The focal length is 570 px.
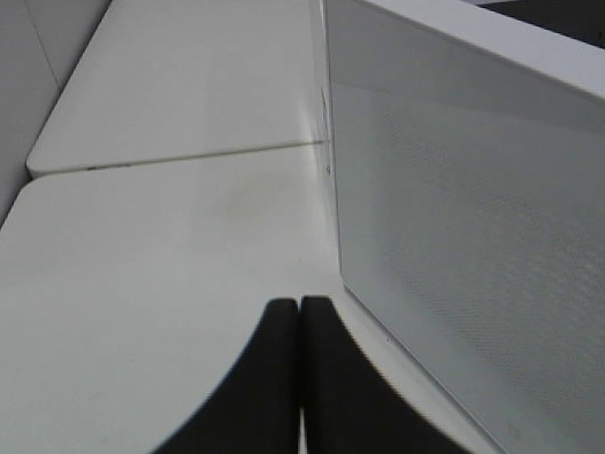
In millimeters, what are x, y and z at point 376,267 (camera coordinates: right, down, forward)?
(53, 29, 406)

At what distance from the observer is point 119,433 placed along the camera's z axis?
39.8cm

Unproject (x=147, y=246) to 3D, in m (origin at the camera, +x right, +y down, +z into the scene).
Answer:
(-0.149, 0.019, 0.547)

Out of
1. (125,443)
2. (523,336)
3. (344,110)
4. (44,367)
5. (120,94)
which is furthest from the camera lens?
(120,94)

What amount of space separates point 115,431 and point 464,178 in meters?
0.292

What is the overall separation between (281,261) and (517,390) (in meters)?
0.246

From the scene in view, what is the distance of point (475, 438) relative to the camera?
1.220 feet

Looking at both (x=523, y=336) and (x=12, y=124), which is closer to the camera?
(x=523, y=336)

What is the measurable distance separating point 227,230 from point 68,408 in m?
0.210

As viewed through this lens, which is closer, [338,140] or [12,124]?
[338,140]

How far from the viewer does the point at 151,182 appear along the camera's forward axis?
24.80 inches

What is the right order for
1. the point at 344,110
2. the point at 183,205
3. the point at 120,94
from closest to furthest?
the point at 344,110
the point at 183,205
the point at 120,94

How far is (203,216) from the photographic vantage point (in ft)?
1.885

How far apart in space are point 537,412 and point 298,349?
257mm

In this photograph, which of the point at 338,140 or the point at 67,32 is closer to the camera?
the point at 338,140

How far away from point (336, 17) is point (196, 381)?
0.899 ft

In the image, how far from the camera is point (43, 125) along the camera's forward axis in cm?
74.2

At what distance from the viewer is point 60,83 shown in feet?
2.660

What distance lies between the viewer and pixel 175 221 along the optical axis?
0.572 m

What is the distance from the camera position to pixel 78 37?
898mm

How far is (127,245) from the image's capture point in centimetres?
55.1

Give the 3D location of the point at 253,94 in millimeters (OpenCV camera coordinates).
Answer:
(-66, -179, 762)

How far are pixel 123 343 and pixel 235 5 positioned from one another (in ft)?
2.461
